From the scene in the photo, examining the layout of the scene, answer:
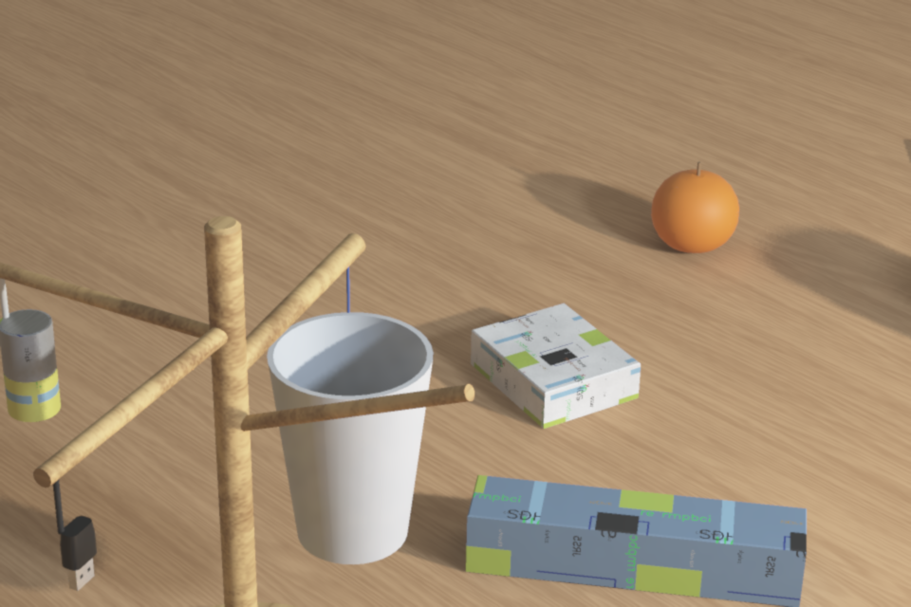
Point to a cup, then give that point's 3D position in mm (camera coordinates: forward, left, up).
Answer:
(356, 454), at (956, 48, -73)

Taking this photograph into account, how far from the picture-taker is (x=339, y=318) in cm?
100.3

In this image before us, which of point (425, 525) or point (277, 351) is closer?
point (277, 351)

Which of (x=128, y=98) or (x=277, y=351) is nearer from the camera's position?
(x=277, y=351)

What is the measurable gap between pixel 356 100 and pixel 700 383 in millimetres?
505

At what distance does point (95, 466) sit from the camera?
120.1cm

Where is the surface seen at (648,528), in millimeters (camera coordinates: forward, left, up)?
(1088, -106, -124)

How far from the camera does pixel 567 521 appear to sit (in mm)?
1093

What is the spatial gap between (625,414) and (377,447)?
337 millimetres

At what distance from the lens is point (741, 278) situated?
141.6 cm

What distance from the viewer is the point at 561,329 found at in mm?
1297

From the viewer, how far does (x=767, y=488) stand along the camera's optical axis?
1.19 metres

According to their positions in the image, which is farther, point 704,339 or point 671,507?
point 704,339

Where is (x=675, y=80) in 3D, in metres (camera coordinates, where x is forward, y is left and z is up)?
(1.721, -0.191, 0.195)

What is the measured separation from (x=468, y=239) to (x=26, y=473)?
1.339 feet

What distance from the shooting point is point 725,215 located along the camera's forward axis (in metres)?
1.42

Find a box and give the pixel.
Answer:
(554, 365)

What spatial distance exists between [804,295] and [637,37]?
1.567 feet

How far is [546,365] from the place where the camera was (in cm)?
125.8
